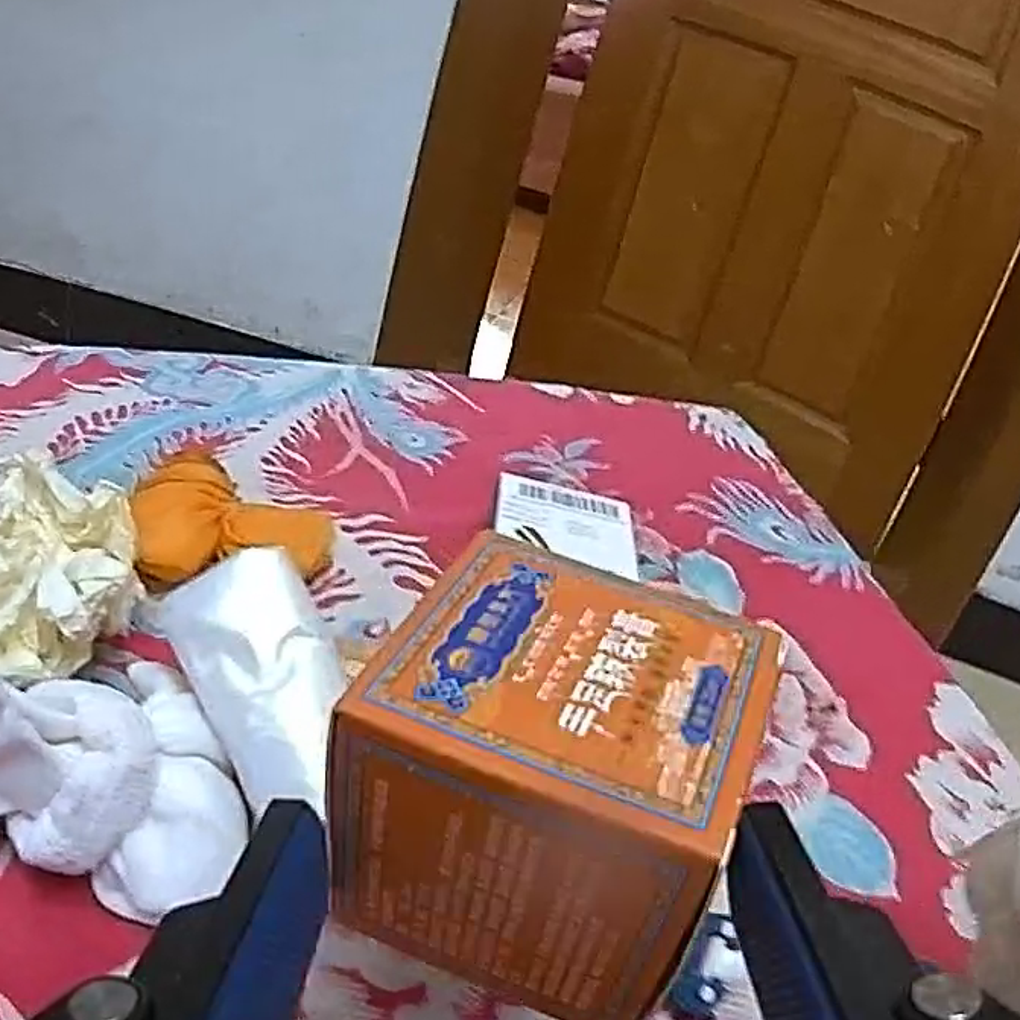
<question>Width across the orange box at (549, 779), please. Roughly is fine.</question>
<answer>Somewhere near 5 centimeters.</answer>
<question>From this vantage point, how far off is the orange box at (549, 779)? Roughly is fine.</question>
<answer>Approximately 10 centimeters.</answer>
